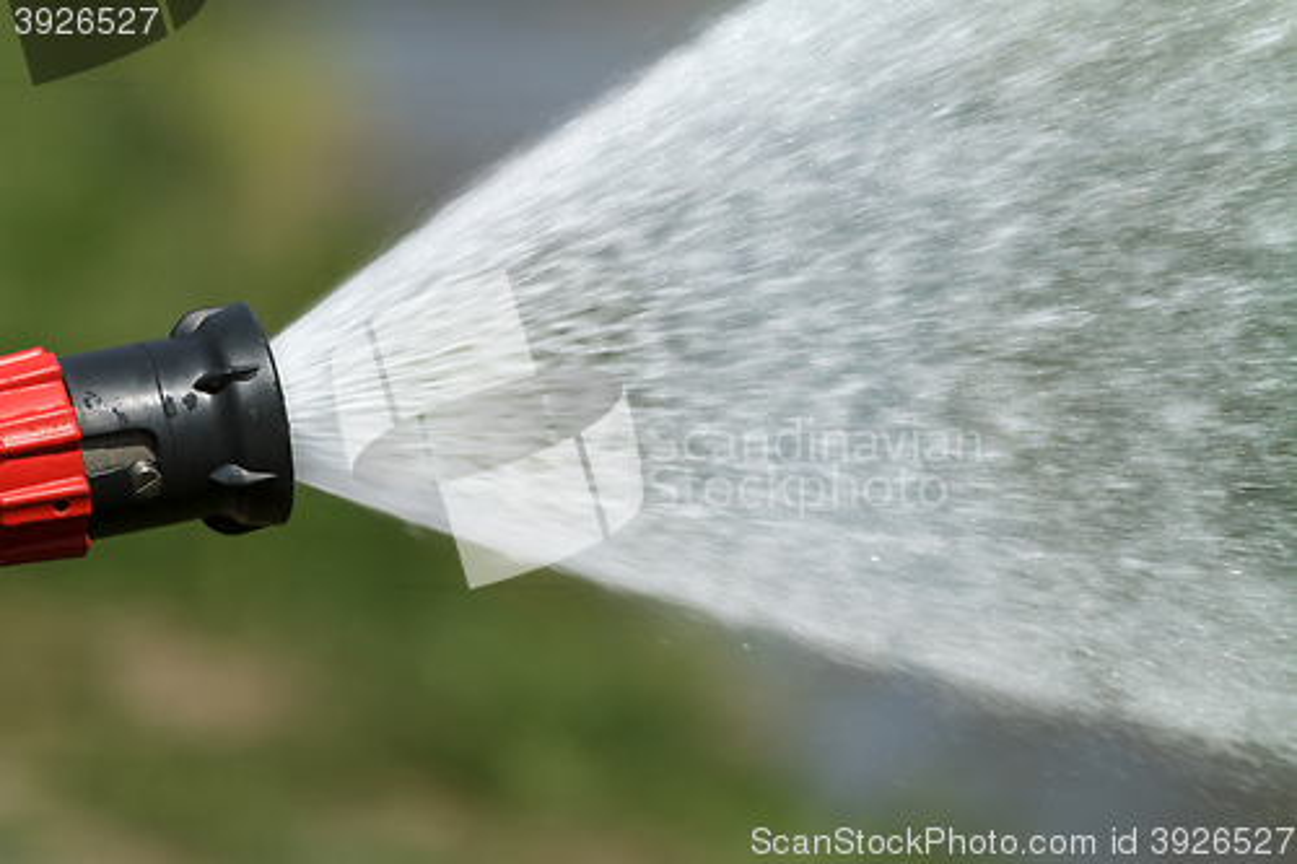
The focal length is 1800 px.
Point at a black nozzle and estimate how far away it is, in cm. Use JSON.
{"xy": [185, 429], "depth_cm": 82.2}
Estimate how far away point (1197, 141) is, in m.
0.899
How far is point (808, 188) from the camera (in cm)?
93.5
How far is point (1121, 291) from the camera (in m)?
0.905
